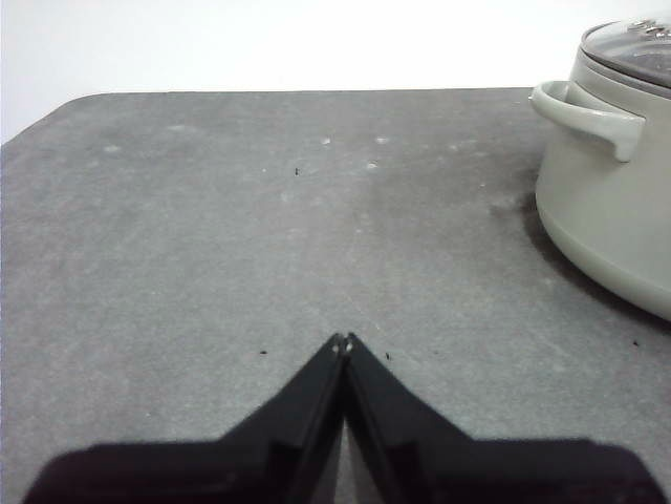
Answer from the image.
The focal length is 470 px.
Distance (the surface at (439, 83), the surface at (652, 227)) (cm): 50.8
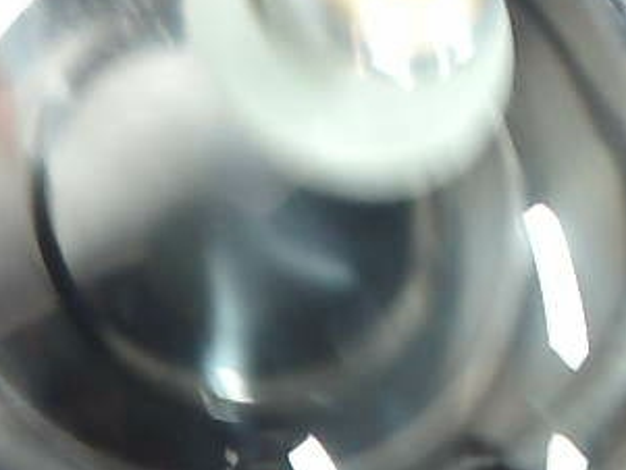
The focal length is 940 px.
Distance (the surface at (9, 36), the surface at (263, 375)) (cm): 11.4
